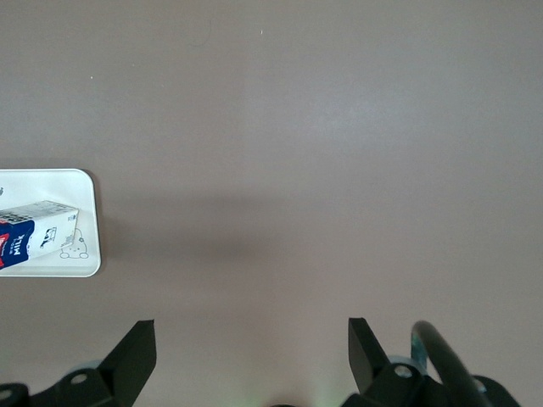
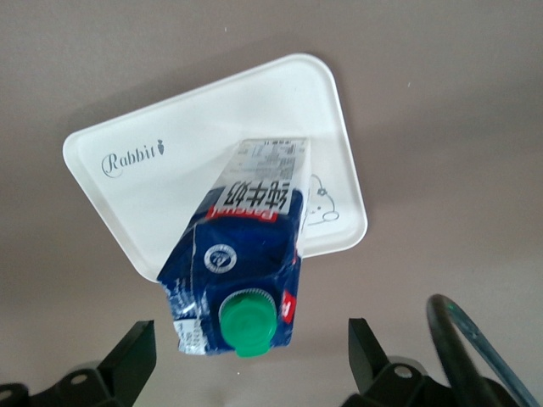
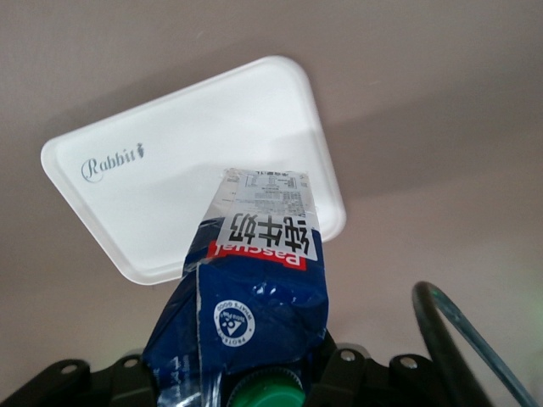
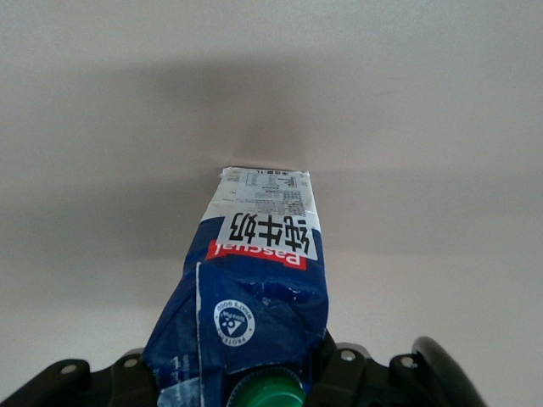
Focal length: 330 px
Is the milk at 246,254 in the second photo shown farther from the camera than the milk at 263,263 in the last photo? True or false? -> True
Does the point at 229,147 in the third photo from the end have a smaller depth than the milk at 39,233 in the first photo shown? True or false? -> True
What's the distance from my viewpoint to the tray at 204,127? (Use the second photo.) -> 33.2 centimetres
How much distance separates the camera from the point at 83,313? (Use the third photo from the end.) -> 50.0 centimetres
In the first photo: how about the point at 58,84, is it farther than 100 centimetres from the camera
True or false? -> False
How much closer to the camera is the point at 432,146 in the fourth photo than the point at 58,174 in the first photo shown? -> 36.4 centimetres
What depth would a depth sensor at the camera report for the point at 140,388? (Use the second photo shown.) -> 13.0 centimetres
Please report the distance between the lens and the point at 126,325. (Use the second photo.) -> 50.0 centimetres
